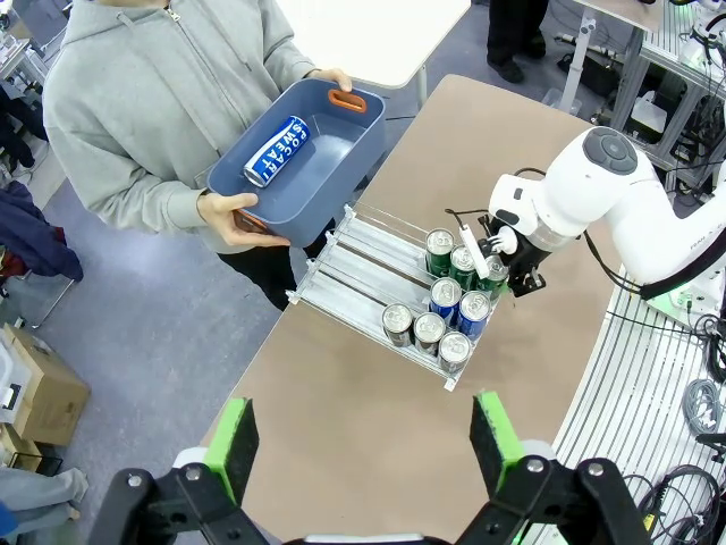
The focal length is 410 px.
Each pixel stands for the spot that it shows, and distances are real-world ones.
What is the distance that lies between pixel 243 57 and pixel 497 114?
654 millimetres

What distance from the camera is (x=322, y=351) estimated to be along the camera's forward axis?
2.601 ft

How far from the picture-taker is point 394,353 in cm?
77.1

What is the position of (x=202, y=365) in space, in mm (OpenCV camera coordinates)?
(-755, 419, 1769)

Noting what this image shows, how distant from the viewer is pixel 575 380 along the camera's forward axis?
2.281 feet

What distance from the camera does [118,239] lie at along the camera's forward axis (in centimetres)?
215.1

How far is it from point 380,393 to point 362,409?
46 millimetres

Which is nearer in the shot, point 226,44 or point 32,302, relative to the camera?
point 226,44

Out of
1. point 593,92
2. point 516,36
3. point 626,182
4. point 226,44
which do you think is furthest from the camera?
point 593,92

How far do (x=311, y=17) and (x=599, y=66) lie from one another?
1.971 metres

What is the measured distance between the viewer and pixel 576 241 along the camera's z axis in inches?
31.60

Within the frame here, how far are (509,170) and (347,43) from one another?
0.703m

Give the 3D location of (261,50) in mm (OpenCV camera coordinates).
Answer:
(-196, -426, 679)

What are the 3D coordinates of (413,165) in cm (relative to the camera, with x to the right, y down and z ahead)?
(11.4, -25.8, 93.3)

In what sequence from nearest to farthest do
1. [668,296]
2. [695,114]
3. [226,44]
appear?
[226,44]
[668,296]
[695,114]

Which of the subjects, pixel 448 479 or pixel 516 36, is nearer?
pixel 448 479

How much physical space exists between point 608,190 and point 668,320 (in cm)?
68.7

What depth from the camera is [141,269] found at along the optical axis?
6.674ft

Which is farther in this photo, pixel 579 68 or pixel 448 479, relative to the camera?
pixel 579 68

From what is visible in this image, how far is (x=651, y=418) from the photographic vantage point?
2.437ft

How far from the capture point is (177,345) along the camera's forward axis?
1.822m

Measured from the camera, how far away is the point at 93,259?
2128mm

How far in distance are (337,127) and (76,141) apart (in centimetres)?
46.9
